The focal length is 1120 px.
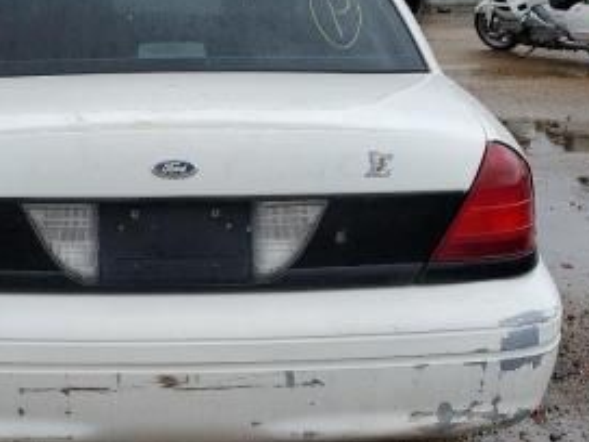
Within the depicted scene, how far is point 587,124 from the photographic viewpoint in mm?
9604

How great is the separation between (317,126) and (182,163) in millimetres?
328

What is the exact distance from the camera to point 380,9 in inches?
143

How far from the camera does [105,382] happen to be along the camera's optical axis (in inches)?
96.2

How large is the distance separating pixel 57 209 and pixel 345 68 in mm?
1074

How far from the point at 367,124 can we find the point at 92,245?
0.69 m

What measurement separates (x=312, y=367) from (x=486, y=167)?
0.65m

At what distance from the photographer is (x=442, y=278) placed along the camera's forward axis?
2663 millimetres

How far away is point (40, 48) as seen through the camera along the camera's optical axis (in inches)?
127

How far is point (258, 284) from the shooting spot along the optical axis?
2.55m

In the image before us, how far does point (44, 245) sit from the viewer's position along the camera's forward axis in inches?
98.4

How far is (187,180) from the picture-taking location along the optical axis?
2.48 metres

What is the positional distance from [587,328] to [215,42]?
2.13m

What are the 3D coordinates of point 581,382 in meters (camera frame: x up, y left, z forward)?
(-0.57, -1.00, 4.06)

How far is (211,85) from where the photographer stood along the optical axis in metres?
2.88

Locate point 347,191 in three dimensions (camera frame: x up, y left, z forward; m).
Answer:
(0.06, -0.12, 2.57)

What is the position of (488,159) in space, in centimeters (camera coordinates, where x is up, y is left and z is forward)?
(14, -45, 274)

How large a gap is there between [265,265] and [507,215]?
0.60 m
